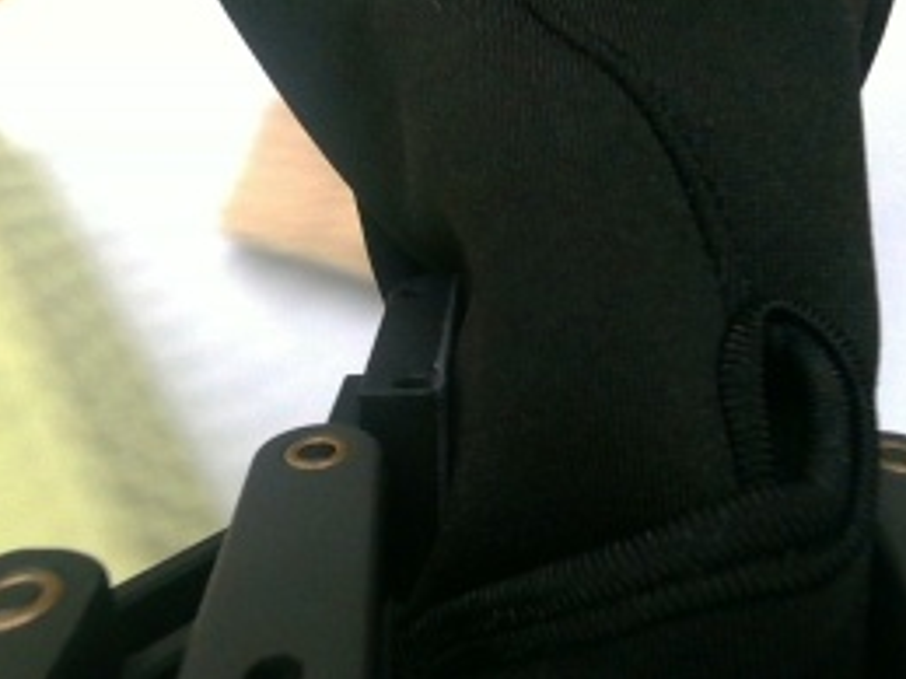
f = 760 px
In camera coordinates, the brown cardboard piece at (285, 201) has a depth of 249 mm.
